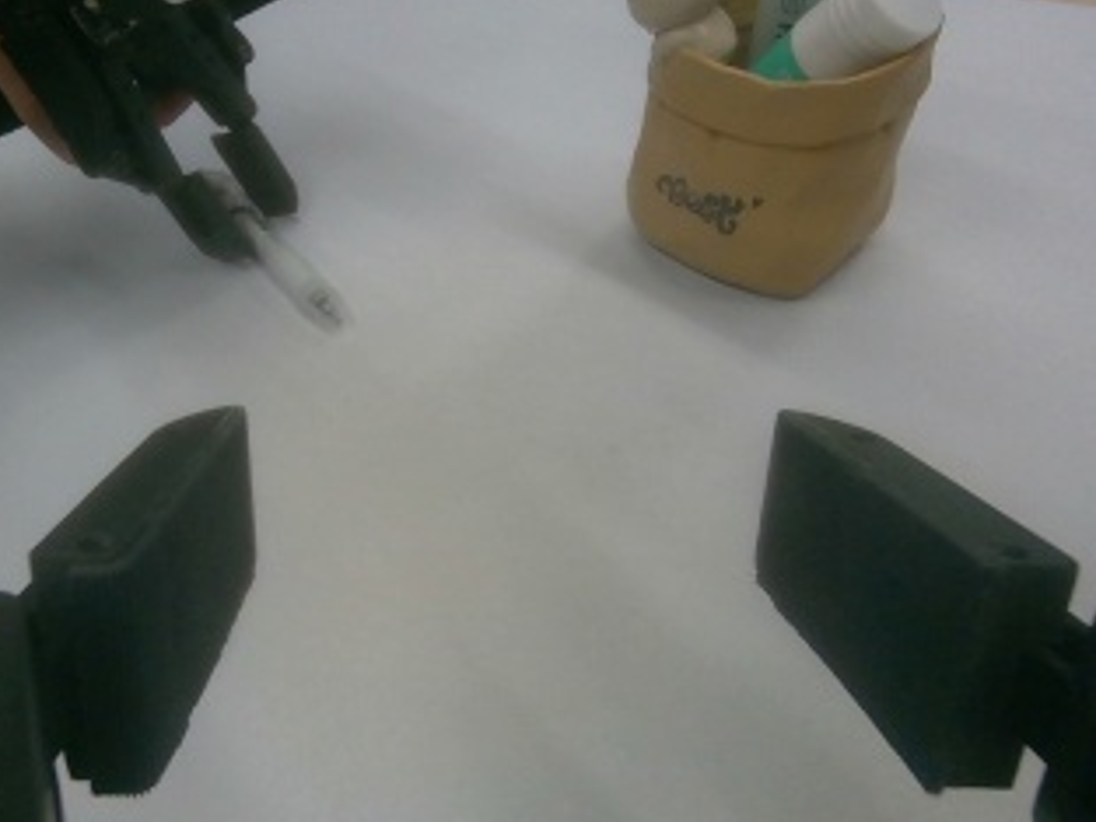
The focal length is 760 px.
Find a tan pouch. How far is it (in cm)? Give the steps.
Location: (765, 155)
Edges: (645, 122), (895, 177)
Size in the image = √((895 − 645)² + (177 − 122)²) = 256 px
Actual size ≈ 7.7 cm
Depth = focal length × actual size / size in the image = 760 × 7.7 / 256 = 22.9 cm
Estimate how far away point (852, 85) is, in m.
0.197
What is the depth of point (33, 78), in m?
0.259
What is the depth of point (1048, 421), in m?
0.206
